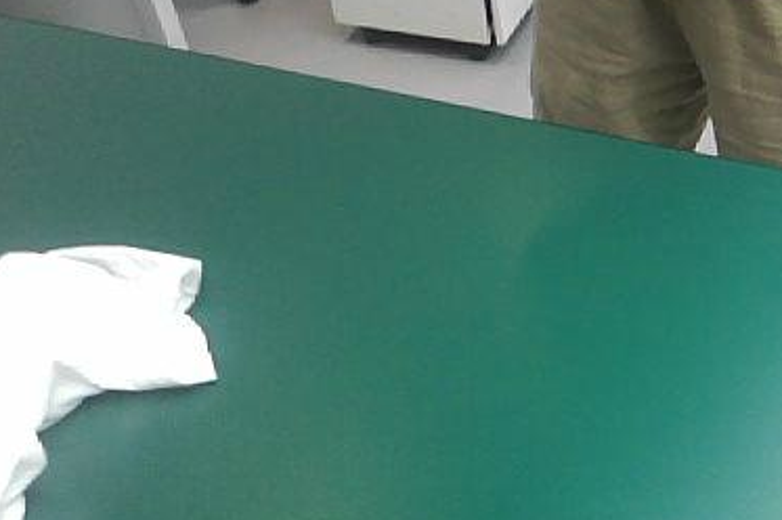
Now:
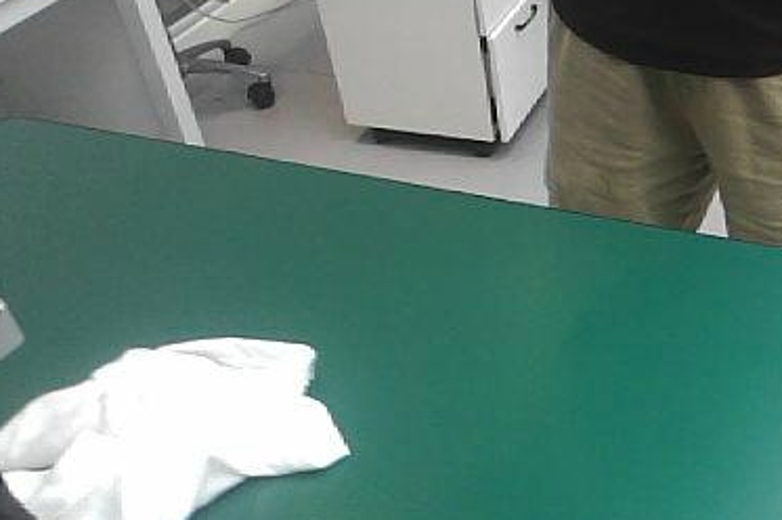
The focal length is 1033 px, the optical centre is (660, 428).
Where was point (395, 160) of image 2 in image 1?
[381, 62]
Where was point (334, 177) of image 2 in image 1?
[319, 86]
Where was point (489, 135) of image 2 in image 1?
[484, 37]
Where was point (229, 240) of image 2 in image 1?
[207, 153]
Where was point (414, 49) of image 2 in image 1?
out of view
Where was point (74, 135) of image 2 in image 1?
[42, 35]
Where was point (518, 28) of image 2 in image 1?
out of view
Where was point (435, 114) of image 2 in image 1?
[426, 14]
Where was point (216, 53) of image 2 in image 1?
out of view
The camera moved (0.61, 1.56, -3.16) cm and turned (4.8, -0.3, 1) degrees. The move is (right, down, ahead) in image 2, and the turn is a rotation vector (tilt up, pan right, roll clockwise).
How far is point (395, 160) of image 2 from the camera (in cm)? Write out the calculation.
Same point in image 1: (381, 62)
Lens distortion: small
With the camera's turn undone = (381, 62) rotated by (-4.8, 0.3, -1) degrees = (388, 162)
Disparity in x = 388 − 395 = -7 px, too small to triangulate
Depth ≈ 255.6 cm
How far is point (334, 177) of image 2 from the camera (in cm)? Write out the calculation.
Same point in image 1: (319, 86)
Lens distortion: small
With the camera's turn undone = (319, 86) rotated by (-4.8, 0.3, -1) degrees = (328, 186)
Disparity in y = 186 − 177 = 9 px, too small to triangulate
Depth ≈ 88.1 cm
